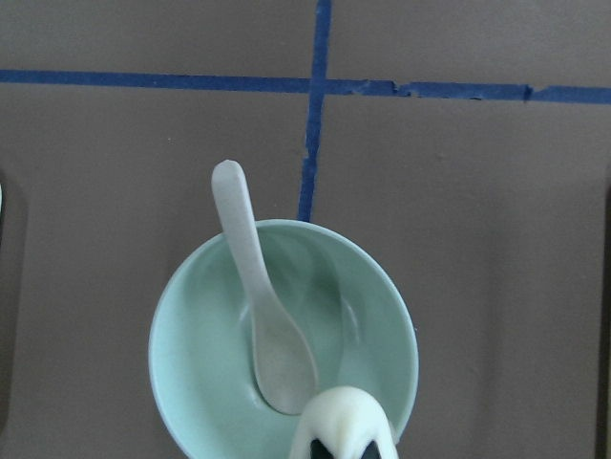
From the viewpoint of this photo, point [151, 106] is 306 mm away.
From the viewpoint of this photo, point [347, 368] is 259 mm away.
From the viewpoint of this photo, point [325, 344] is 266 mm away.
From the viewpoint of this photo, point [3, 135] is 325 mm away.
From the viewpoint of this photo, point [238, 279] is 263 mm away.
From the viewpoint of this photo, point [198, 97] is 300 mm away.
